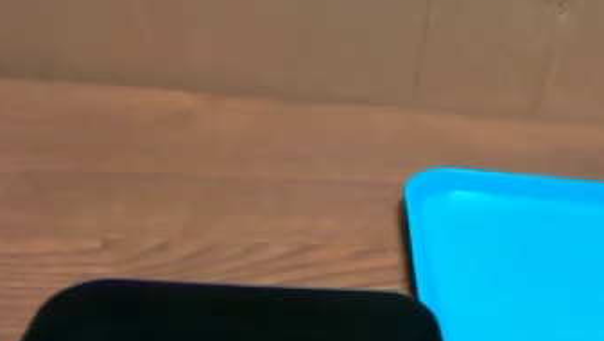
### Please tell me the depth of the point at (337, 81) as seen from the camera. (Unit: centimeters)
around 61.6 centimeters

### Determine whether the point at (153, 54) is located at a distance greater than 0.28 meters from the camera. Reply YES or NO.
YES

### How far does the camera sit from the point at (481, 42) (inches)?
around 23.5 inches

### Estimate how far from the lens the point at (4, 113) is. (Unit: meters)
around 0.534 meters

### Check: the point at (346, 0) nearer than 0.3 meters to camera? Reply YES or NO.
NO

